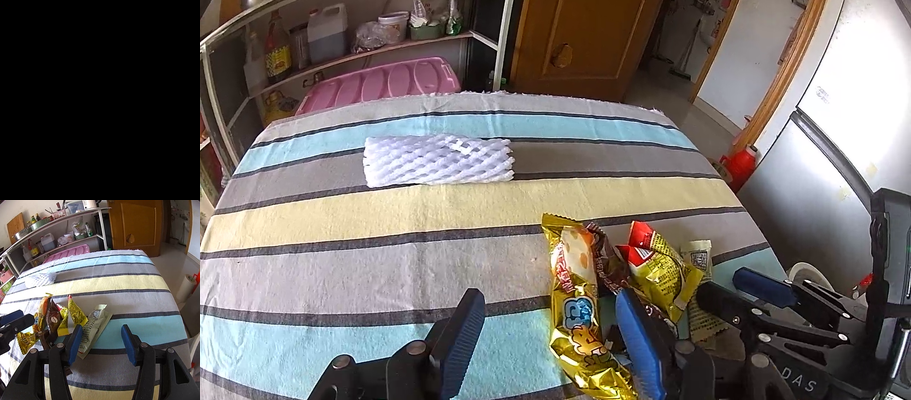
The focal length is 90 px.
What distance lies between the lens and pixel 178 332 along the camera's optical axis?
101 millimetres

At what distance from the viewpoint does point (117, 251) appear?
279mm

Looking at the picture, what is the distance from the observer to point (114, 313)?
143 mm

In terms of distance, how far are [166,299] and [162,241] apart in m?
2.750

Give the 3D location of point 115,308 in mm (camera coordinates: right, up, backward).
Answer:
(24, -13, -149)

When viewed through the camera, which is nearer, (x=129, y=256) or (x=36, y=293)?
(x=36, y=293)

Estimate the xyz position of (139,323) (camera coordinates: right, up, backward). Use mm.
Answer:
(58, -33, -126)

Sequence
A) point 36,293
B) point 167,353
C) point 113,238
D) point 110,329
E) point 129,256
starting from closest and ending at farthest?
point 167,353, point 110,329, point 36,293, point 129,256, point 113,238

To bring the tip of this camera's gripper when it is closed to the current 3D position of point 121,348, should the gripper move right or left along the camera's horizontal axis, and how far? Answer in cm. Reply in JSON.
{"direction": "right", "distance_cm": 2.6}

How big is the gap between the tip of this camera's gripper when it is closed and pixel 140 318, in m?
0.059

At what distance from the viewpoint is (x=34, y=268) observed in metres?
0.336

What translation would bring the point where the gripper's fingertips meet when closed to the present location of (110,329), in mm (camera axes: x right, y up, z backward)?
(12, -1, 0)

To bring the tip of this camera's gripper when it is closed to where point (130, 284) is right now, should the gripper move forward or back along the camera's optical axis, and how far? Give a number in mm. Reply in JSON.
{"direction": "forward", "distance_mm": 50}

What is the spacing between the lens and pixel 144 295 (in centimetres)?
15.5

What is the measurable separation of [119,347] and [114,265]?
194 millimetres

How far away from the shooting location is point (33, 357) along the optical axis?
52 mm

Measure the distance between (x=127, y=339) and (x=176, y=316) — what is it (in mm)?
104

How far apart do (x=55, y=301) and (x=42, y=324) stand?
5.8 centimetres

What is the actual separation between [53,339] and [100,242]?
1.262 m

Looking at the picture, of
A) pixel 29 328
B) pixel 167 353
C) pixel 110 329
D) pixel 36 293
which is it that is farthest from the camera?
pixel 36 293

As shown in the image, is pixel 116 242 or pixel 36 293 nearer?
pixel 36 293

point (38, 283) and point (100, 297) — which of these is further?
point (38, 283)

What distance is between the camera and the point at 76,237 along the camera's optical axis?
92.8 centimetres

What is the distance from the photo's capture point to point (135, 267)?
21.3 centimetres

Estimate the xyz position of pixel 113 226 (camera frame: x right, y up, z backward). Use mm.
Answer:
(143, 796, -787)

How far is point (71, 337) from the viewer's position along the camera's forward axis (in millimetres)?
88

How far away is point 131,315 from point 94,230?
4.135 ft
